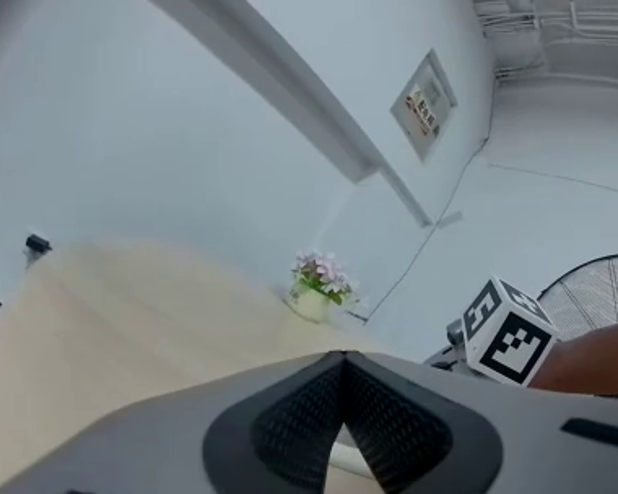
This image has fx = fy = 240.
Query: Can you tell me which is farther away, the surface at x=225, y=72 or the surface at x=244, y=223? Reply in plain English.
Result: The surface at x=244, y=223.
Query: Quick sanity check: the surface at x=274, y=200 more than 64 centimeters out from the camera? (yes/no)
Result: yes
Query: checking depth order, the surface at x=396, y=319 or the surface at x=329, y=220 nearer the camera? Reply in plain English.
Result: It looks like the surface at x=329, y=220 is nearer.
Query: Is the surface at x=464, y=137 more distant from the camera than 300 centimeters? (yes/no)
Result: no
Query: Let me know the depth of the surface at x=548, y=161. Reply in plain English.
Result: I'd say 112.5 centimeters.
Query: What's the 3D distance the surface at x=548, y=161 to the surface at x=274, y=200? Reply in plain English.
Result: Just about 177.4 centimeters.
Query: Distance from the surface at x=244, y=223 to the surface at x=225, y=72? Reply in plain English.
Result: That's roughly 61.6 centimeters.
